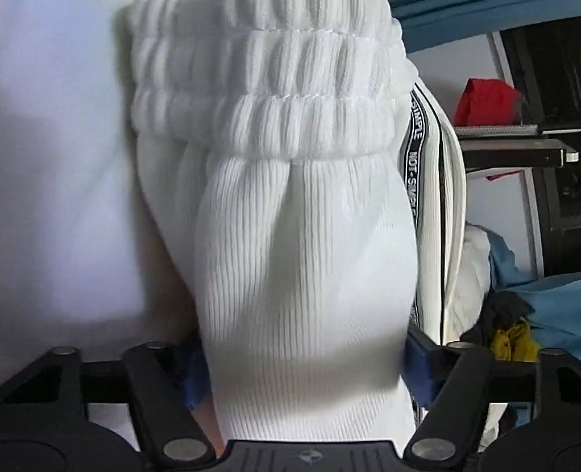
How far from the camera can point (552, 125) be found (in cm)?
111.0

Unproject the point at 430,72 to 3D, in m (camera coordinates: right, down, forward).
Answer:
(0.545, -0.638, 1.511)

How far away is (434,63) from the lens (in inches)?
58.96

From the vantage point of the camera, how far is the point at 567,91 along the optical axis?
54.28 inches

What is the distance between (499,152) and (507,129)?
411 mm

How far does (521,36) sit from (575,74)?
27.8cm

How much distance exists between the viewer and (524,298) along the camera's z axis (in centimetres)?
137.3

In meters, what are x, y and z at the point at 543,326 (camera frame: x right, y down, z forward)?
(0.974, 0.360, 1.408)

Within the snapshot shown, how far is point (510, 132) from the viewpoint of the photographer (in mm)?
1122

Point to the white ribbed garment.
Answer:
(300, 236)

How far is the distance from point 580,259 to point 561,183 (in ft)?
1.124

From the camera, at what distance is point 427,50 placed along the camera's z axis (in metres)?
1.491

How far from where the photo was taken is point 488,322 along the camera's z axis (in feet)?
4.057

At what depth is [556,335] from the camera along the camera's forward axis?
1.416 m

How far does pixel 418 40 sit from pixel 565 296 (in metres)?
1.115
